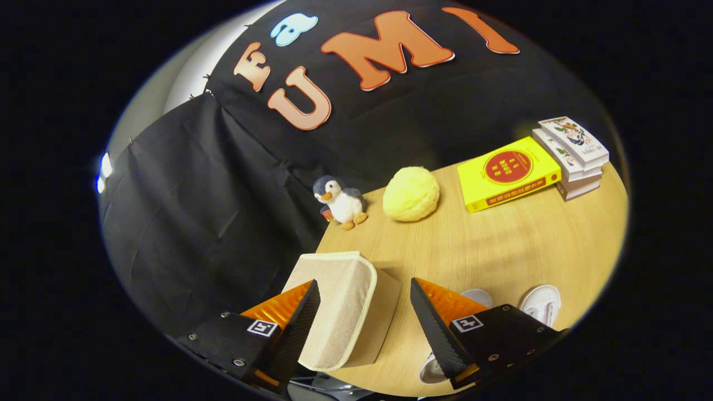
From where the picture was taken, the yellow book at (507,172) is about 13.4 inches away.
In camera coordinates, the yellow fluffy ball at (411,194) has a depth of 17.4 inches.
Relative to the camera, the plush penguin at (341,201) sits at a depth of 24.2 inches.
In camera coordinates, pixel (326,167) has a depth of 35.2 inches.
